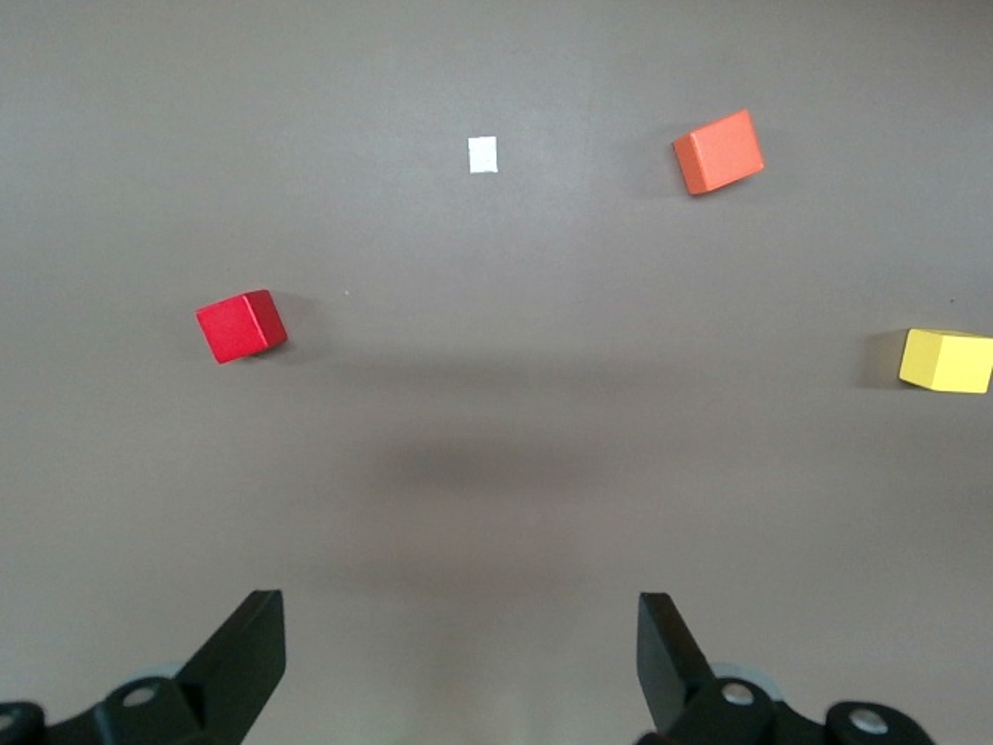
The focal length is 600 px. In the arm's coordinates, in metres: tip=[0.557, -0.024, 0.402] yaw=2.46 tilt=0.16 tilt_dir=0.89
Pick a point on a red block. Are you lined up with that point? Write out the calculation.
Red block: pixel (242, 325)
Where the gripper would land: (490, 338)
Error right in the picture ≈ -0.208 m
Error up in the picture ≈ 0.023 m
Picture right, in the arm's axes = (cos(yaw), sin(yaw)) = (cos(2.46), sin(2.46)) = (-0.777, 0.630)
Picture up, in the arm's axes = (-sin(yaw), cos(yaw)) = (-0.630, -0.777)
Move = error right · picture right + error up · picture up = -0.208 · (-0.777, 0.630) + 0.023 · (-0.630, -0.777) = (0.147, -0.149) m
Goal = tip + move = (0.557, -0.024) + (0.147, -0.149) = (0.704, -0.173) m
Distance to move = √(0.147² + (-0.149)²) = 0.209 m
Lined up (within 0.02 m)? 0.209 ≥ 0.02, so no
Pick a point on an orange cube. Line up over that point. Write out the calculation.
Orange cube: pixel (719, 154)
Where the gripper would land: (490, 338)
Error right in the picture ≈ 0.187 m
Error up in the picture ≈ 0.155 m
Picture right, in the arm's axes = (cos(yaw), sin(yaw)) = (cos(2.46), sin(2.46)) = (-0.777, 0.630)
Picture up, in the arm's axes = (-sin(yaw), cos(yaw)) = (-0.630, -0.777)
Move = error right · picture right + error up · picture up = 0.187 · (-0.777, 0.630) + 0.155 · (-0.630, -0.777) = (-0.243, -0.003) m
Goal = tip + move = (0.557, -0.024) + (-0.243, -0.003) = (0.314, -0.027) m
Distance to move = √((-0.243)² + (-0.003)²) = 0.243 m
Lined up before moving (within 0.02 m)? 0.243 ≥ 0.02, so no
